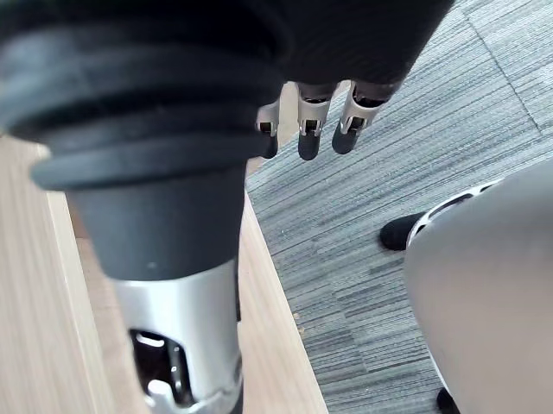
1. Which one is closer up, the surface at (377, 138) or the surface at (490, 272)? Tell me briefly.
Going with the surface at (490, 272).
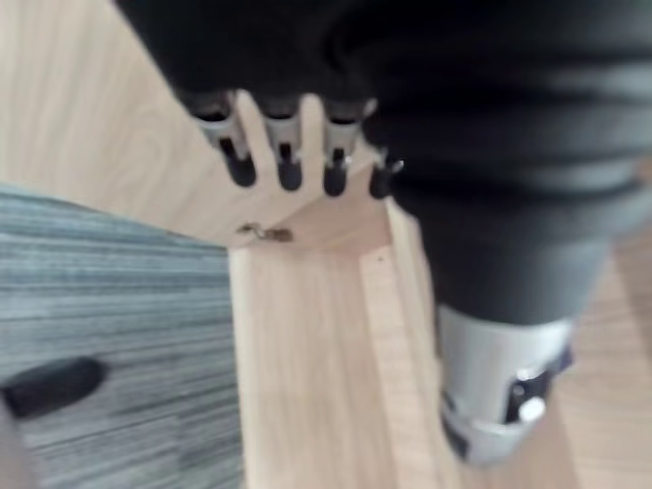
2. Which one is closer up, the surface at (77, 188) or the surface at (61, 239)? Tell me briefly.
Going with the surface at (77, 188).
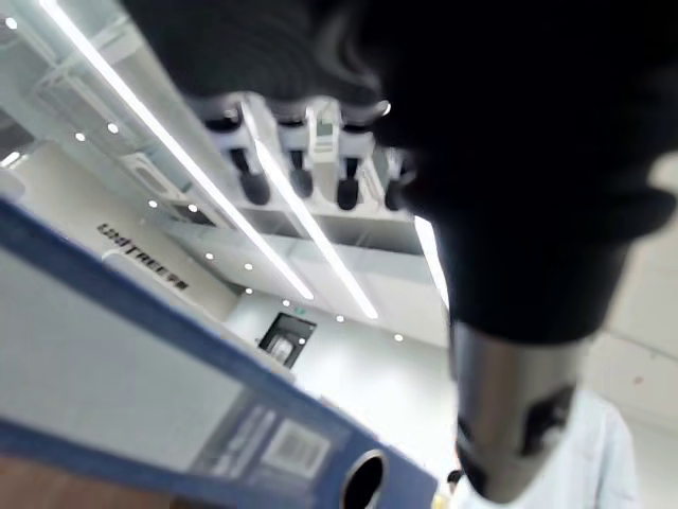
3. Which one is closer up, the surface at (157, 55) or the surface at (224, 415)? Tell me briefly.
Going with the surface at (157, 55).
